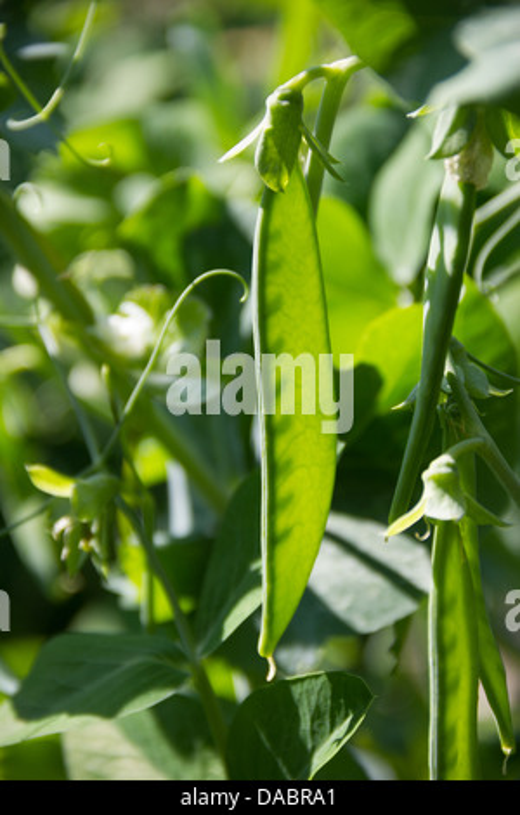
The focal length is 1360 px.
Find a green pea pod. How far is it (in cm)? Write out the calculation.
Location: (302, 423)
Edge pixels: (271, 656), (295, 167)
Apparent size = sqrt((295 - 271)^2 + (656 - 167)^2) = 490 px
True size ≈ 7.7 cm
Distance = focal length * true size / apparent size = 1360 * 7.7 / 490 = 21.4 cm
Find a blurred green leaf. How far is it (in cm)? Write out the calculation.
Location: (233, 569)
Edge pixels: (210, 652), (255, 472)
Apparent size = sqrt((255 - 210)^2 + (652 - 472)^2) = 186 px
True size ≈ 3.5 cm
Distance = focal length * true size / apparent size = 1360 * 3.5 / 186 = 25.6 cm
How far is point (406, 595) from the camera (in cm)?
25.2
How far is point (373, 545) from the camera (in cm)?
26.0
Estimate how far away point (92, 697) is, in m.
0.250
